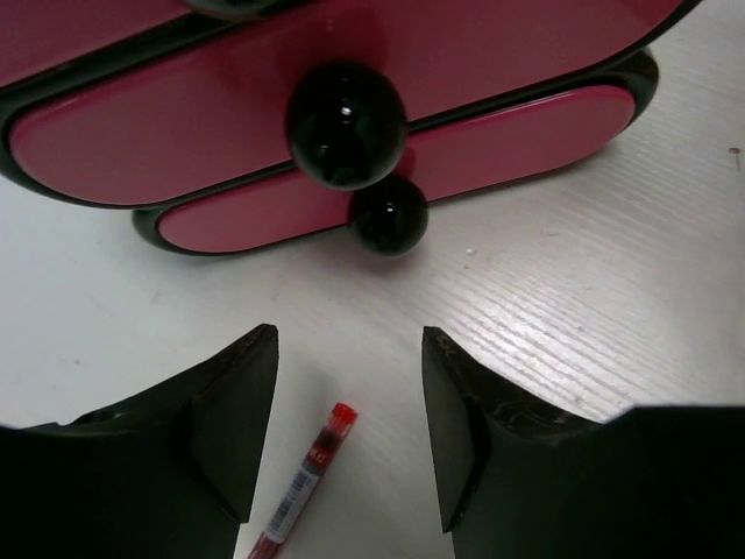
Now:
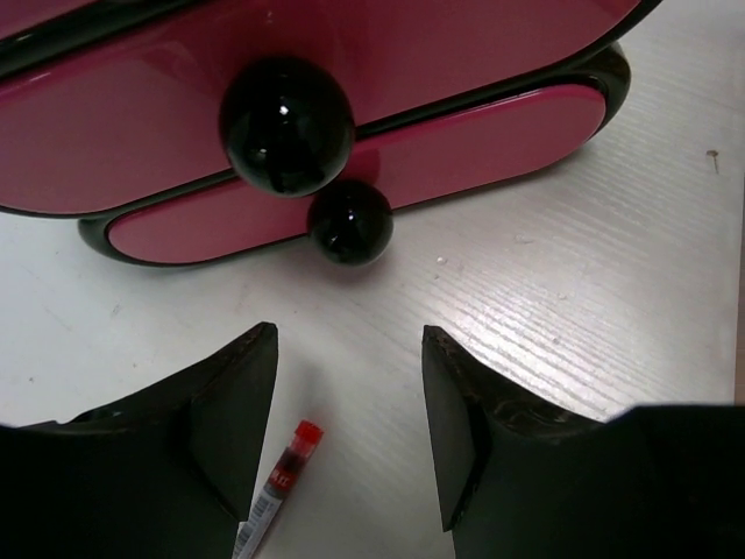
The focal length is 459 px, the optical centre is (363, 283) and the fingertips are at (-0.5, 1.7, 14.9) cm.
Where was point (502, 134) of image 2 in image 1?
[535, 132]
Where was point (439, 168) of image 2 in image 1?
[473, 163]
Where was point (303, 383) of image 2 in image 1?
[337, 368]
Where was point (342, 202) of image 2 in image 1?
[381, 195]
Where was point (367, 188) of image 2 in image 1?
[404, 181]
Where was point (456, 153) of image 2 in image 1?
[491, 149]
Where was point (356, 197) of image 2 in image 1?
[393, 190]
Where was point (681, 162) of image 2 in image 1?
[703, 158]
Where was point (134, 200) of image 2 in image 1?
[187, 193]
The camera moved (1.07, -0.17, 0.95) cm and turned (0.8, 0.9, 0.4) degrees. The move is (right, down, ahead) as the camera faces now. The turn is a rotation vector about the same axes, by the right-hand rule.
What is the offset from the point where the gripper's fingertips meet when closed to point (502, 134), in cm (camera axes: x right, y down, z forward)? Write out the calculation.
In image 1: (535, 132)
Lens distortion: small
Corrected for the turn = (535, 132) rotated by (-0.8, -0.9, -0.4) degrees = (525, 139)
Disparity in x = 525 - 502 = 23 px
Pixels from centre = 525 - 363 = 162 px
Depth = (focal length × move right - pixels from centre × move ahead) / disparity = (459 × 1.07 - 162 × 0.95) / 23 = (491.13 - 153.9) / 23 = 337.23 / 23 = 14.7 cm
Right of the camera = (x - centre x) × depth / focal length = (502 - 363) × 14.7 / 459 = 4.5 cm
Down from the camera = (y - centre y) × depth / focal length = (134 - 283) × 14.7 / 459 = -4.8 cm
From the fingertips = (right, down, depth) - fingertips = (4.5, -4.8, 14.7) - (-0.5, 1.7, 14.9) = (5.0, -6.5, -0.2) cm
Between the fingers? no
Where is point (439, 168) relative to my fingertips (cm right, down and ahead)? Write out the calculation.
In image 1: (473, 163)
Lens distortion: small
Corrected for the turn = (473, 163) rotated by (-0.8, -0.9, -0.4) degrees = (464, 170)
Disparity in x = 464 - 439 = 25 px
Pixels from centre = 464 - 363 = 101 px
Depth = (focal length × move right - pixels from centre × move ahead) / disparity = (459 × 1.07 - 101 × 0.95) / 25 = (491.13 - 95.95) / 25 = 395.18 / 25 = 15.8 cm
Right of the camera = (x - centre x) × depth / focal length = (439 - 363) × 15.8 / 459 = 2.6 cm
Down from the camera = (y - centre y) × depth / focal length = (168 - 283) × 15.8 / 459 = -4.0 cm
From the fingertips = (right, down, depth) - fingertips = (2.6, -4.0, 15.8) - (-0.5, 1.7, 14.9) = (3.1, -5.7, 0.9) cm
Between the fingers? no
